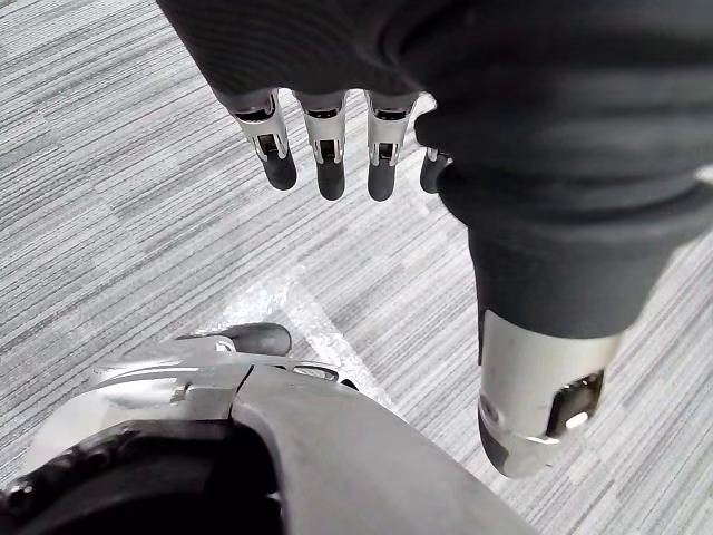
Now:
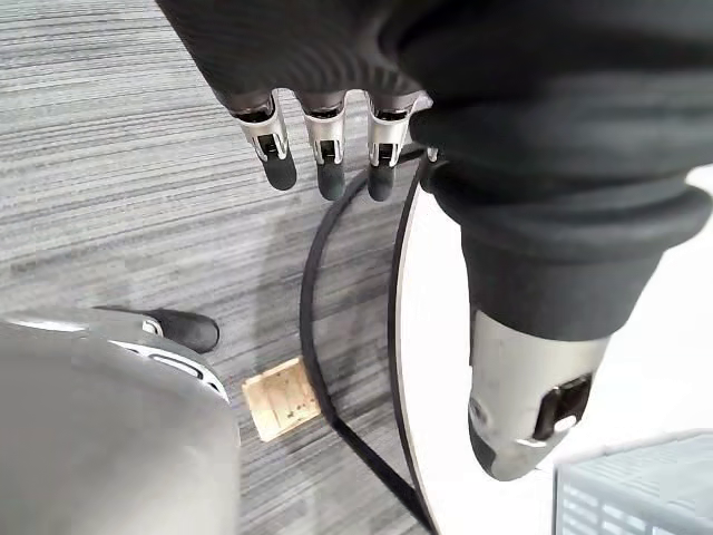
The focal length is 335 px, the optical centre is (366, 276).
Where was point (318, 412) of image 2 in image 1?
hidden
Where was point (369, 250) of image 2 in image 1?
hidden
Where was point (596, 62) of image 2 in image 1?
on the gripper
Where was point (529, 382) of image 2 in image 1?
on the gripper
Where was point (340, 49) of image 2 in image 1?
on the gripper
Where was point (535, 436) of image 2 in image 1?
on the gripper
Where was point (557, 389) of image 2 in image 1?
on the gripper
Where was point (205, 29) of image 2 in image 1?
on the gripper
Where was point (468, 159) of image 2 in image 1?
on the gripper
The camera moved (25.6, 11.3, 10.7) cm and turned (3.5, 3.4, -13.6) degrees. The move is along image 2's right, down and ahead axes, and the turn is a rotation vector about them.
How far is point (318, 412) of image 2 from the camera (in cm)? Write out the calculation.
Match in image 1: hidden, so can't triangulate
Depth ≈ 69.1 cm
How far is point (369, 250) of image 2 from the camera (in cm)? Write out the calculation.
Match in image 1: hidden, so can't triangulate
Depth ≈ 76.1 cm
